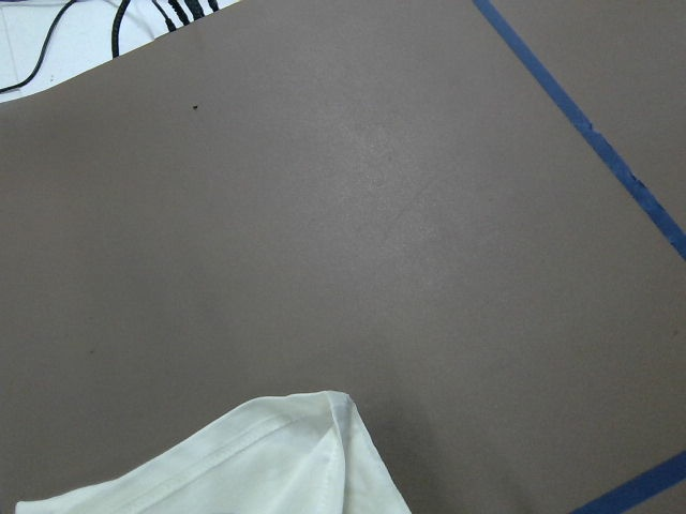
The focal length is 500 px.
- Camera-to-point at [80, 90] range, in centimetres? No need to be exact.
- 37 centimeters from the camera.
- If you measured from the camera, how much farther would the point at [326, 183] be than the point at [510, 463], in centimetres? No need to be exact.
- Roughly 7 centimeters.
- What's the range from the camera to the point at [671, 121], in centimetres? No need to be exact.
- Close to 30 centimeters.
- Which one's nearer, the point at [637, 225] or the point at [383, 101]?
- It's the point at [637, 225].
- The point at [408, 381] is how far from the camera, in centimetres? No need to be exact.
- Maybe 26 centimeters.
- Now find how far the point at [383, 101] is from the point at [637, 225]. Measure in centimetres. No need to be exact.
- Somewhere around 17 centimeters.
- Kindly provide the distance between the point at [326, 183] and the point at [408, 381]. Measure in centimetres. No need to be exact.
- 13 centimeters or so.
